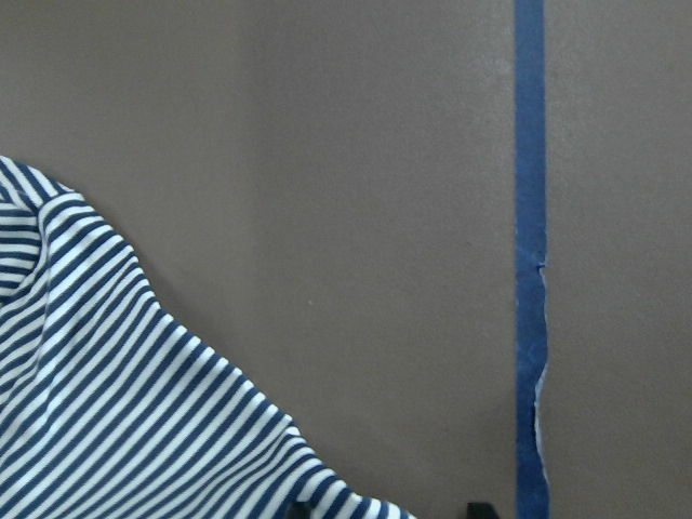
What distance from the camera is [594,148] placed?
0.17 m

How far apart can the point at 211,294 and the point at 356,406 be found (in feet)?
0.22

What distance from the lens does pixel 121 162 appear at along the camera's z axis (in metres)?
0.20

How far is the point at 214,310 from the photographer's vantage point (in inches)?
7.37

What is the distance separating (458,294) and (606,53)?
0.326 ft

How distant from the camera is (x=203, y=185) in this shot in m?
0.20

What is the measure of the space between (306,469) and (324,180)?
0.10 m

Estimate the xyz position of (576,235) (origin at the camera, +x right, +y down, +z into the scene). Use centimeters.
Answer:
(7.7, -0.8, 16.8)

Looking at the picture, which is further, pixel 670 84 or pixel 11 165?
pixel 11 165

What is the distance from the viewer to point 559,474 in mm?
158

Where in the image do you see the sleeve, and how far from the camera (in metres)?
(109, 411), 0.180 metres

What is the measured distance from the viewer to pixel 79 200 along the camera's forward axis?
194mm

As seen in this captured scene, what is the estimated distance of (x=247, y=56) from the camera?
201 millimetres

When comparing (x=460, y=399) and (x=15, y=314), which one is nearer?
(x=460, y=399)

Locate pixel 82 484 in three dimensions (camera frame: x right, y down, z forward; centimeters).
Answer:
(-9.4, 8.1, 17.7)

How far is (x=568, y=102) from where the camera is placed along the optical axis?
0.17 m

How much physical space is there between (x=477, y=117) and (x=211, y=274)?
0.11 meters
